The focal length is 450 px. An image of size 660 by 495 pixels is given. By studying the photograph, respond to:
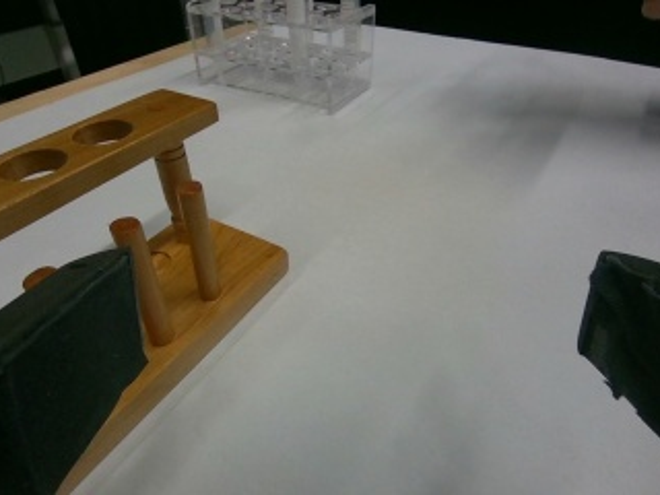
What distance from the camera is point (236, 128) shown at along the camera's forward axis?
1.218 ft

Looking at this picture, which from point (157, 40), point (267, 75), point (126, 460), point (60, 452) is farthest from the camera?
point (157, 40)

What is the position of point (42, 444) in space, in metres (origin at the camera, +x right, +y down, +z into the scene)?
(-0.039, 0.027, 0.060)

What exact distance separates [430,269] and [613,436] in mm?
106

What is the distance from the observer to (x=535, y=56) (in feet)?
1.70

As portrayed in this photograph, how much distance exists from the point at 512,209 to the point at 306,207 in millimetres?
128

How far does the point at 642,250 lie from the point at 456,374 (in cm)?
14.4

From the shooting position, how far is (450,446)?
0.16 m

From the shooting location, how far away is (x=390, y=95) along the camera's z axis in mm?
428

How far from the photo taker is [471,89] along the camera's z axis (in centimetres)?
43.9

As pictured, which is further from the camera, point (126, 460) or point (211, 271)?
point (211, 271)

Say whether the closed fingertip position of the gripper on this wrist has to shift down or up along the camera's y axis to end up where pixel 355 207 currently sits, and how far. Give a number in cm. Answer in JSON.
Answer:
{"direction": "up", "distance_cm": 3.3}

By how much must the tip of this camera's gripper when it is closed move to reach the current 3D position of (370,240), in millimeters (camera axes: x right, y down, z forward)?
(16, -12, 144)

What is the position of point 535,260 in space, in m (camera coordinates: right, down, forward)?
(0.110, 0.007, 0.243)

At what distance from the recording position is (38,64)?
157.3 centimetres

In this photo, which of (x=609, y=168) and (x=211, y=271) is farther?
(x=609, y=168)

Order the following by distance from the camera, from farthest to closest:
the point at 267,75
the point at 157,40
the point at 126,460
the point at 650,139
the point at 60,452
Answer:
the point at 157,40 → the point at 267,75 → the point at 650,139 → the point at 126,460 → the point at 60,452

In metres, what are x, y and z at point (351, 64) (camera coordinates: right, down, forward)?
(0.019, -0.161, 0.395)

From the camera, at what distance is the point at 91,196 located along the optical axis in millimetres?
289

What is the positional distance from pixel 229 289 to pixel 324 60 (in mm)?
254

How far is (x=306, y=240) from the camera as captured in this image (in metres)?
0.26

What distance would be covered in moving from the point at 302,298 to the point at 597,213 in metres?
0.19

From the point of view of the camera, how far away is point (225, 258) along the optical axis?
22.1 cm

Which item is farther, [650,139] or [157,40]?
[157,40]

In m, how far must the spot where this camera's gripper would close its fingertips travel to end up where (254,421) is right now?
0.09

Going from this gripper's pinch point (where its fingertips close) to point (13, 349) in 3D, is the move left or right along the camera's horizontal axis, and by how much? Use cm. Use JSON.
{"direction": "left", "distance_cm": 4.6}

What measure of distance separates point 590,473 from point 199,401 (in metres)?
0.15
